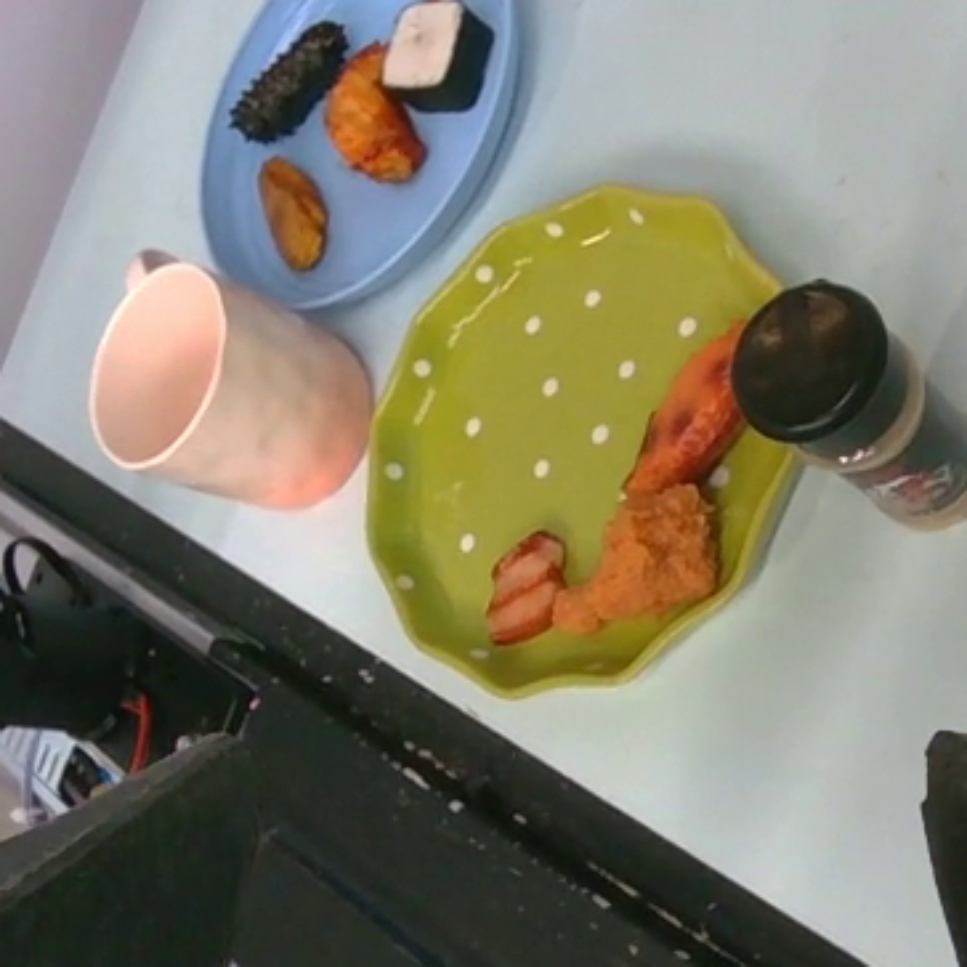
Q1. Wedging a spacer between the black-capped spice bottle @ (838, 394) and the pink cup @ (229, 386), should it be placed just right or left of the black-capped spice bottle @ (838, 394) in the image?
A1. left

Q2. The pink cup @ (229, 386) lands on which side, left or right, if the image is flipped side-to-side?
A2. right

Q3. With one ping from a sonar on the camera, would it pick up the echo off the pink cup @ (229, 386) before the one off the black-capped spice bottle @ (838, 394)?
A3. no

